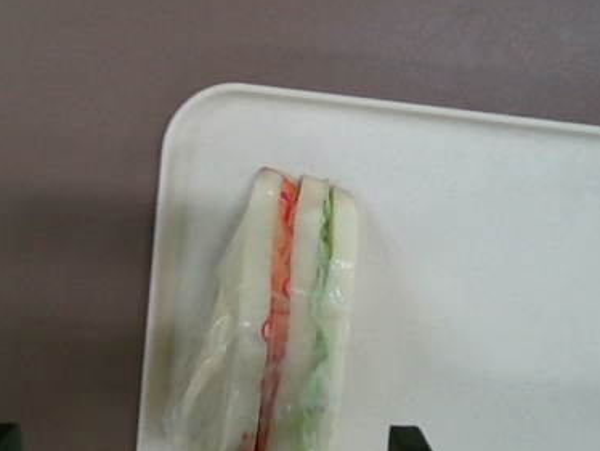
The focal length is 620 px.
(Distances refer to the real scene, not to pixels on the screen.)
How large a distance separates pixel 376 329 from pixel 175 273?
3.96 inches

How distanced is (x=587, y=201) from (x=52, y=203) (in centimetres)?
25.2

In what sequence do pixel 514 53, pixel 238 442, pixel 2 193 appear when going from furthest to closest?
pixel 2 193 → pixel 514 53 → pixel 238 442

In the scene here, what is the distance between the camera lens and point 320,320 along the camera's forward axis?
0.270 m

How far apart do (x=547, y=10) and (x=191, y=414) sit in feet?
0.798

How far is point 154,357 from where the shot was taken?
304 millimetres

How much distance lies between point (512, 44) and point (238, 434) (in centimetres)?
20.3

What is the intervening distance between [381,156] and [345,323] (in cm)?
7.8

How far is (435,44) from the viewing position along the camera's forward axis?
28.0cm

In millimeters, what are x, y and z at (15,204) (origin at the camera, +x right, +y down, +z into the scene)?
(-142, -10, 301)

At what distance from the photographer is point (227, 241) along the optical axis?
297 mm

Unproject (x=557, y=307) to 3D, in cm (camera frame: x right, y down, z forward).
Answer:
(11.9, 3.8, 29.7)

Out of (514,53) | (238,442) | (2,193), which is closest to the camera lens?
(238,442)

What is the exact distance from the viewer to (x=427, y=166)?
288mm

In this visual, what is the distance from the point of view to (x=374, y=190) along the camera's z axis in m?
0.291

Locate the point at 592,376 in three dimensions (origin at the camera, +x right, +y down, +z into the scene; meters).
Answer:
(0.138, 0.071, 0.301)

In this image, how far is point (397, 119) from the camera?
28.5cm

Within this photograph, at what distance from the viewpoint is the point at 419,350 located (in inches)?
11.92

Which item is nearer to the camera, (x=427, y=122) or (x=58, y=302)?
(x=427, y=122)

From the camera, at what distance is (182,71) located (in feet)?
0.942

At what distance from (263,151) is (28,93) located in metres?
0.118

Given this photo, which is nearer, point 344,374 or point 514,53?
point 514,53
